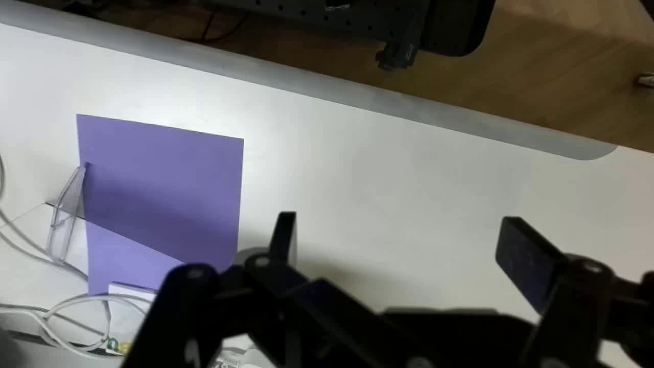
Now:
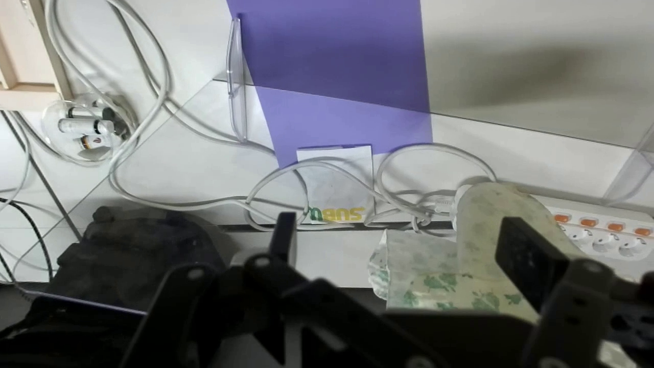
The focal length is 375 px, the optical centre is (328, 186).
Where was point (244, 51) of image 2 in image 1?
[83, 191]
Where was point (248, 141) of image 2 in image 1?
[65, 263]
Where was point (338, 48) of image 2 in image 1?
[168, 214]
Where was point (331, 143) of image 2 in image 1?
[144, 285]
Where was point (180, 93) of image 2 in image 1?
[8, 205]
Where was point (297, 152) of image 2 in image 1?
[110, 285]
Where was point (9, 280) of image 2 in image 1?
out of view
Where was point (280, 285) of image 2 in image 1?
on the gripper
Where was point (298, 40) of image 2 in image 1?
[135, 198]
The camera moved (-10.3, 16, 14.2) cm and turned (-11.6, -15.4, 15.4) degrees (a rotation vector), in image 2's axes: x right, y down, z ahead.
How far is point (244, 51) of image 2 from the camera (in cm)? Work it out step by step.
Match in image 1: (83, 191)
Lens distortion: small
With the camera's turn undone = (83, 191) rotated by (11.6, 15.4, -15.4) degrees = (206, 164)
Shift in y = 164 - 51 = 113 px
Pixels from centre = 164 - 186 = -22 px
Depth = (focal length × move down - pixels from centre × move ahead) / shift = (375 × 16 - (-22) × 14.2) / 113 = (6000 - (-312.4)) / 113 = 6312.4 / 113 = 55.9 cm
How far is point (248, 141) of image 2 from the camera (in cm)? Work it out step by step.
Match in image 1: (65, 263)
Lens distortion: small
With the camera's turn undone = (65, 263) rotated by (11.6, 15.4, -15.4) degrees = (214, 226)
Shift in y = 226 - 141 = 85 px
Pixels from centre = 226 - 186 = 40 px
Depth = (focal length × move down - pixels from centre × move ahead) / shift = (375 × 16 - 40 × 14.2) / 85 = (6000 - 568) / 85 = 5432 / 85 = 63.9 cm
